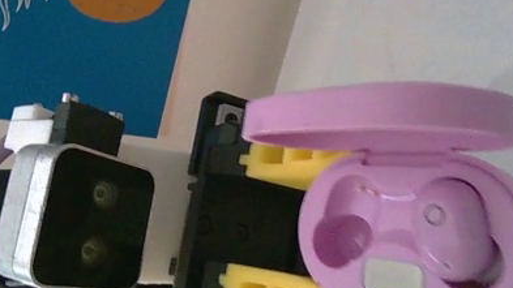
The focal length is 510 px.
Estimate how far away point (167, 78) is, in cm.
70.1
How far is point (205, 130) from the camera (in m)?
0.202
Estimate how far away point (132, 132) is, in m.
0.709
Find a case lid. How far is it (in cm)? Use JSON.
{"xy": [380, 115], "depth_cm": 9.0}
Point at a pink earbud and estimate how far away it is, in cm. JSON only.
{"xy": [456, 244], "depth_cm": 10.5}
